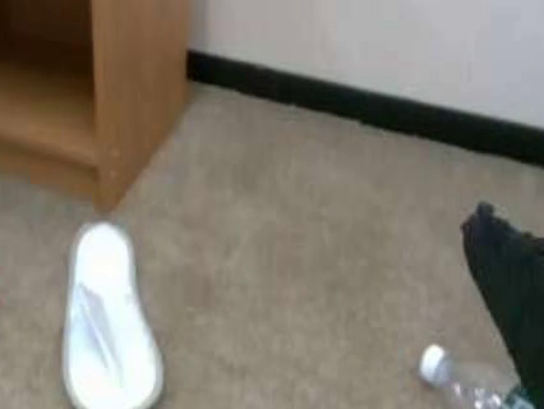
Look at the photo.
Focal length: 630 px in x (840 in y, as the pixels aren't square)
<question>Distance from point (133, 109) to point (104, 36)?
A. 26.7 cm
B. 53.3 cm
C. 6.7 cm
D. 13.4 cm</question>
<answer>D. 13.4 cm</answer>
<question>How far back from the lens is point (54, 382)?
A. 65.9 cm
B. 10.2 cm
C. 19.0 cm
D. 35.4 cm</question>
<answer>A. 65.9 cm</answer>
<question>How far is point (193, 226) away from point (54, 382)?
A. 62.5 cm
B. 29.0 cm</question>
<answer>B. 29.0 cm</answer>
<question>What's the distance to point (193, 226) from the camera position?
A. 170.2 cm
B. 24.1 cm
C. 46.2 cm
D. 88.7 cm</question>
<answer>D. 88.7 cm</answer>
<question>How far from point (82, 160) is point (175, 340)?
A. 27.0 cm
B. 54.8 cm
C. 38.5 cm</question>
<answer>A. 27.0 cm</answer>
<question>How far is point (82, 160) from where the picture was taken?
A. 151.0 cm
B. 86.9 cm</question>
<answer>B. 86.9 cm</answer>
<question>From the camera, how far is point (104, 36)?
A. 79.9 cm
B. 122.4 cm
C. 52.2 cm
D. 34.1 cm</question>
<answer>A. 79.9 cm</answer>
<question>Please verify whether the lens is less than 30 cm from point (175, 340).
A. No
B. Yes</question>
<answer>A. No</answer>
